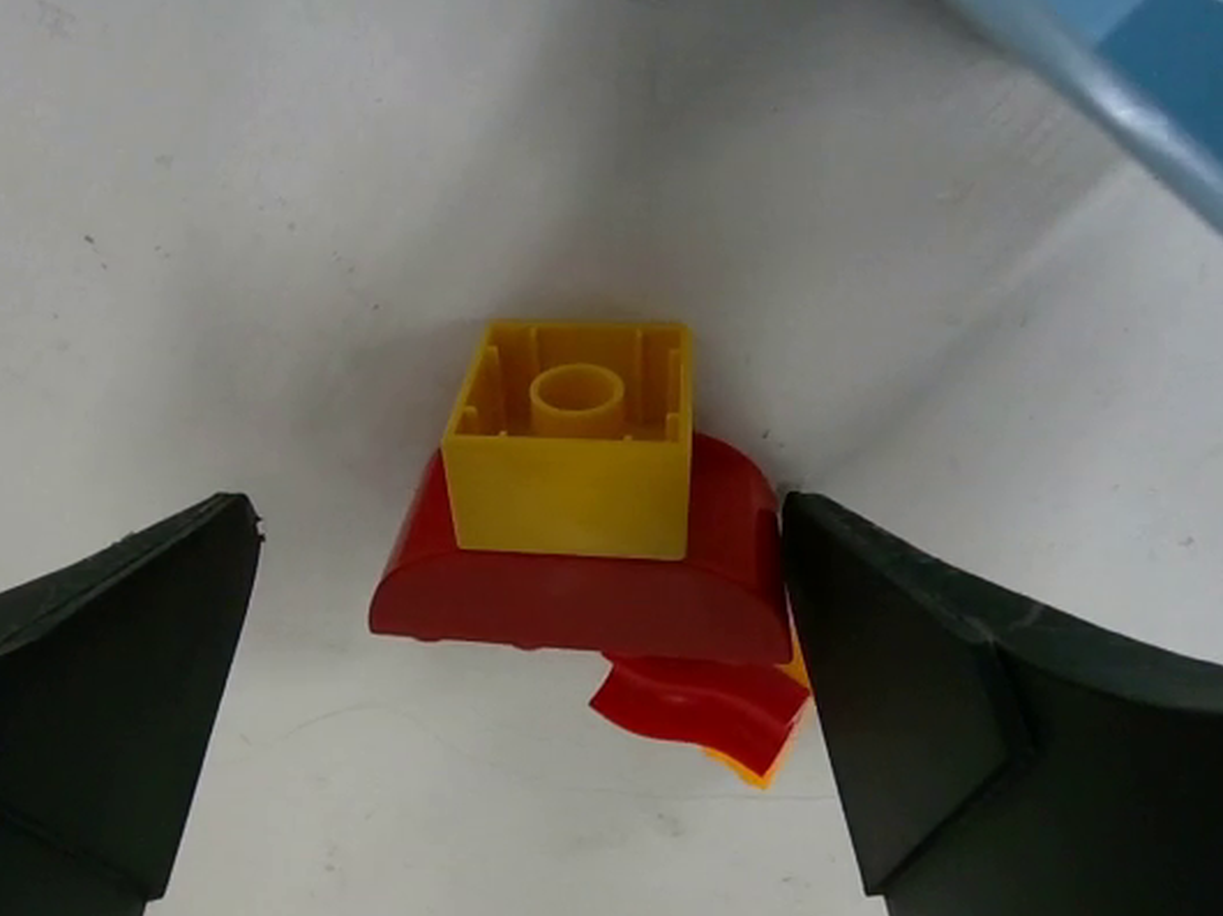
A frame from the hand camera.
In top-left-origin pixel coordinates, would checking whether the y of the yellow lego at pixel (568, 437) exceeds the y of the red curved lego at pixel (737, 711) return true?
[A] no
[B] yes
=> [A] no
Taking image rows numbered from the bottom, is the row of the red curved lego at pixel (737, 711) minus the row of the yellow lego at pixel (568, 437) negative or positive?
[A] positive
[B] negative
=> [B] negative
